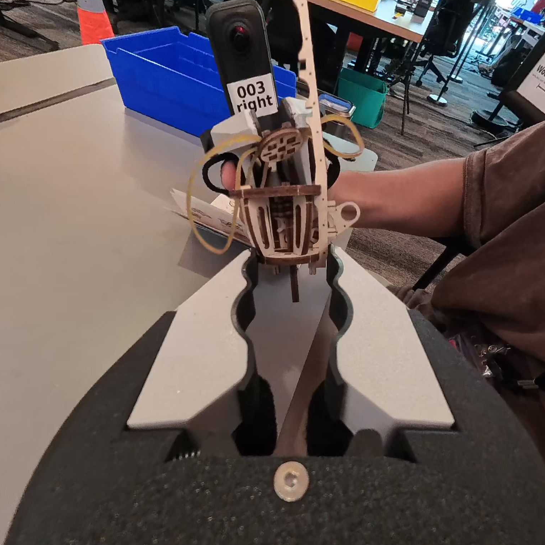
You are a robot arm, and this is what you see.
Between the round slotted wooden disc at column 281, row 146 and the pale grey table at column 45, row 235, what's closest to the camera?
The round slotted wooden disc.
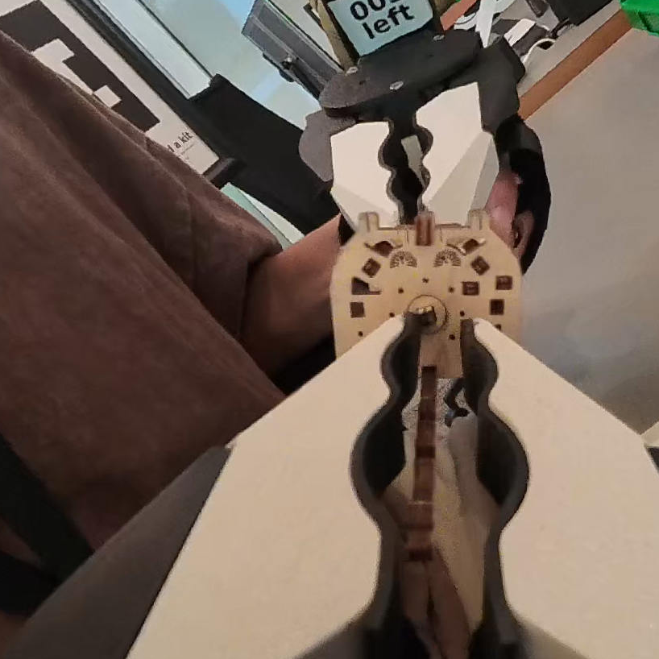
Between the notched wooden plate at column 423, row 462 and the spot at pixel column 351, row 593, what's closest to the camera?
The spot at pixel column 351, row 593.
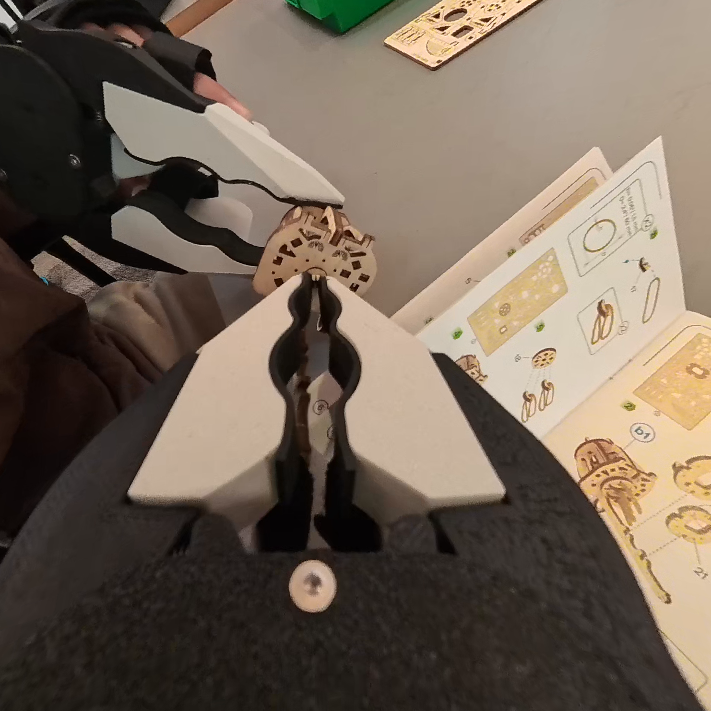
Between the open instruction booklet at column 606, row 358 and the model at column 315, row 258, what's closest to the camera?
The model.
